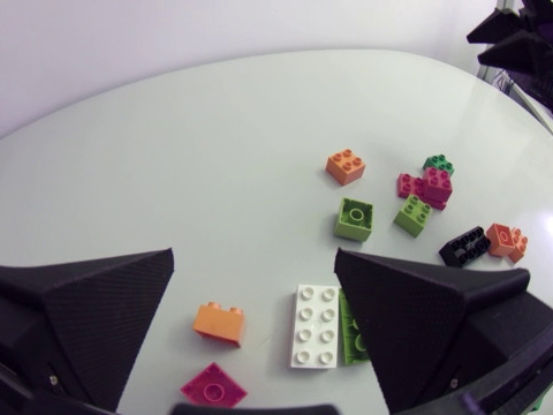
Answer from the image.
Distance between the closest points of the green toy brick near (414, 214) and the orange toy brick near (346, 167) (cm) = 6
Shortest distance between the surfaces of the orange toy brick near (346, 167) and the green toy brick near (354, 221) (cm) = 4
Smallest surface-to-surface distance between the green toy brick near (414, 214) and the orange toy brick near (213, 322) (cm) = 17
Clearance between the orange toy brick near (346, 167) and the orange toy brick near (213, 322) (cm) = 17
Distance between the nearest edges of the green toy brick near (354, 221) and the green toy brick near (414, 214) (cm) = 3
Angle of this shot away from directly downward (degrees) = 38
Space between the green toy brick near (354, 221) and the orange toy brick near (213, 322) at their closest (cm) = 11
